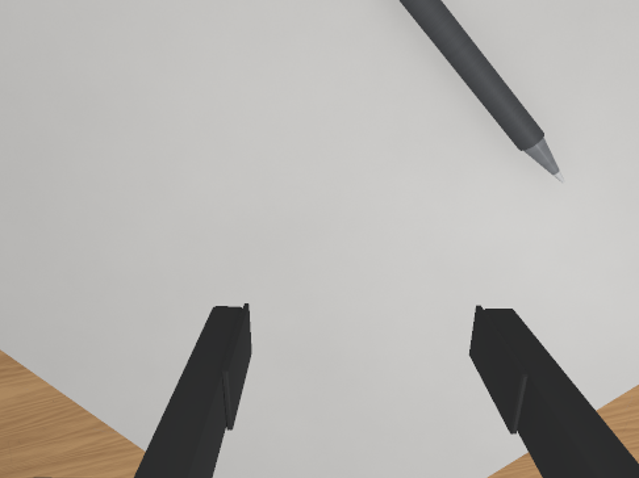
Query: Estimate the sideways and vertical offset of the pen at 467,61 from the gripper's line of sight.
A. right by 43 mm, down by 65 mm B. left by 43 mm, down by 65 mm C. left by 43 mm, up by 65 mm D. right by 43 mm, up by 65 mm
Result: D
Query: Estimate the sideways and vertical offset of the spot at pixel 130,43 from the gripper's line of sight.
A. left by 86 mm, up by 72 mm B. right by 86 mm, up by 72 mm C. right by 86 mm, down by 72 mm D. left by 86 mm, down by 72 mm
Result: A
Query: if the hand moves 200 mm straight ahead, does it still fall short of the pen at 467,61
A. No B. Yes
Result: A
